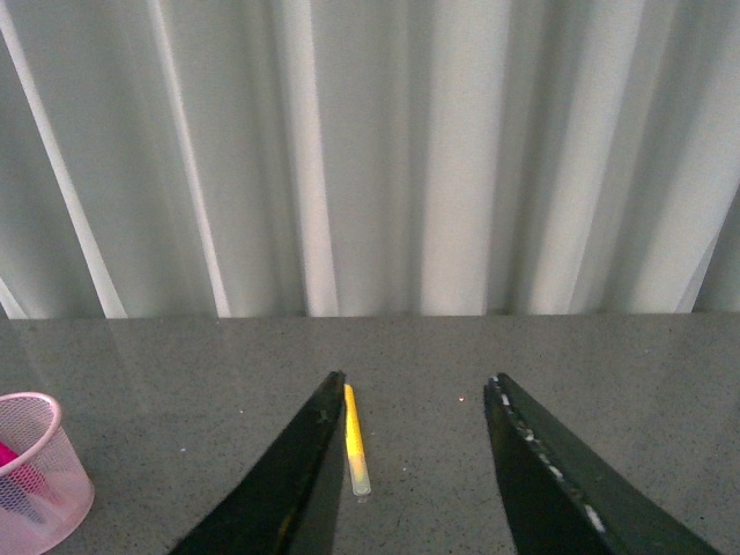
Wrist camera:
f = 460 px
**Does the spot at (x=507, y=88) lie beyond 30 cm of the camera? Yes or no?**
Yes

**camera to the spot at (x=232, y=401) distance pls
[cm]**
51.0 cm

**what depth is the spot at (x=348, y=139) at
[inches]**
21.1 in

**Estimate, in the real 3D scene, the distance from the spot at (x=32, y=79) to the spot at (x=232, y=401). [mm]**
402 mm

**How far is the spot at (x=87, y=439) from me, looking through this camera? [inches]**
18.3 in

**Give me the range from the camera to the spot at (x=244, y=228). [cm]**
60.5 cm

